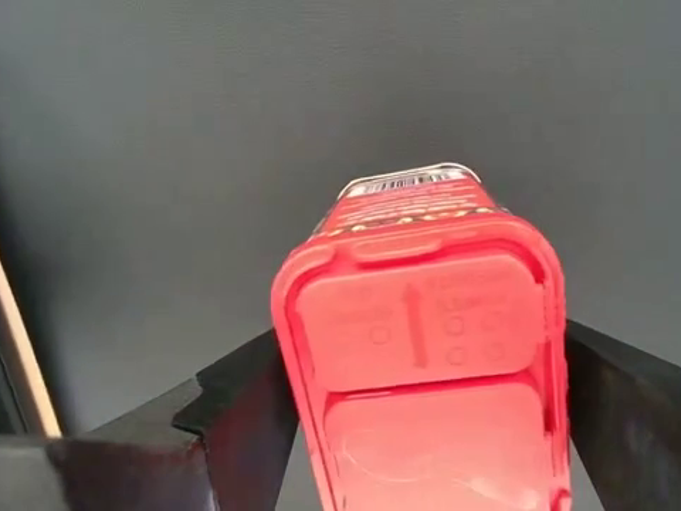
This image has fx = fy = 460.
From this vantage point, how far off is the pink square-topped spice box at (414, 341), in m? 0.076 m, roughly.
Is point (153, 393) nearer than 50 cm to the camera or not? yes
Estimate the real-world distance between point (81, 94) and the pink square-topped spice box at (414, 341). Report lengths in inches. Roughly 5.5 in in a straight line.
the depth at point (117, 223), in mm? Point (117, 223) sits about 166 mm away.
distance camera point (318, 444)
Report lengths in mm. The depth is 85 mm.
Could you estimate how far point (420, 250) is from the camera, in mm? Looks like 73 mm.
